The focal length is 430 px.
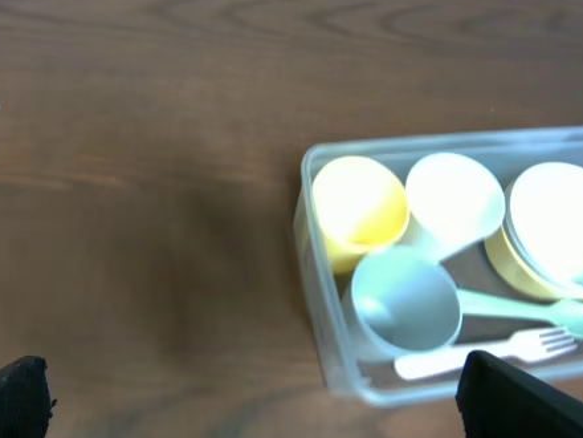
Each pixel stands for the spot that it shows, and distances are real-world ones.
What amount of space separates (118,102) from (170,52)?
9.1 centimetres

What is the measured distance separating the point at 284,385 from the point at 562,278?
0.233 metres

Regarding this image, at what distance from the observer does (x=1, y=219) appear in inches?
13.95

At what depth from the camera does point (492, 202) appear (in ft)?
1.142

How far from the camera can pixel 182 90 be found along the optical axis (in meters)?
0.455

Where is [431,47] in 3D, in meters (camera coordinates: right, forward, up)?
(0.172, 0.559, 0.214)

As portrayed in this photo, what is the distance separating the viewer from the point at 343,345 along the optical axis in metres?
0.262

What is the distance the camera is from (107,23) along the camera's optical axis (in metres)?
0.481

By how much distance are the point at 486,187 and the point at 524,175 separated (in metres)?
0.057

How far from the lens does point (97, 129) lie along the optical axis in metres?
0.414

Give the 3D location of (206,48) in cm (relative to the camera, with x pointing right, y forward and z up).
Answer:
(-9.9, 49.0, 19.6)

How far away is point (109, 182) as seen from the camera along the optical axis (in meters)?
0.391

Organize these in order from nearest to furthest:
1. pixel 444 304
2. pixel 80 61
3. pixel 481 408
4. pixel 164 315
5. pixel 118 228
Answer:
pixel 481 408
pixel 444 304
pixel 164 315
pixel 118 228
pixel 80 61

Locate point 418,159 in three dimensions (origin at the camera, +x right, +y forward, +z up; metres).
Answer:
(0.102, 0.365, 0.048)

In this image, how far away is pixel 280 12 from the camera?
53.9 centimetres

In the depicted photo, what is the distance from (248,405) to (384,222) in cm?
17.9

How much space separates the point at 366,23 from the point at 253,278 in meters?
0.372

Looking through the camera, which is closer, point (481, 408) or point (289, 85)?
point (481, 408)

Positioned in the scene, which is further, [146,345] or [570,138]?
[570,138]

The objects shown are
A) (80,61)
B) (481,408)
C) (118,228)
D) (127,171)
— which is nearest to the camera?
(481,408)

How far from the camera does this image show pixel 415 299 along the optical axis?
34.4 cm

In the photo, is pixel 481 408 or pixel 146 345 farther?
pixel 146 345

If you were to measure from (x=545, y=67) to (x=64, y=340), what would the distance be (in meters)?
0.633
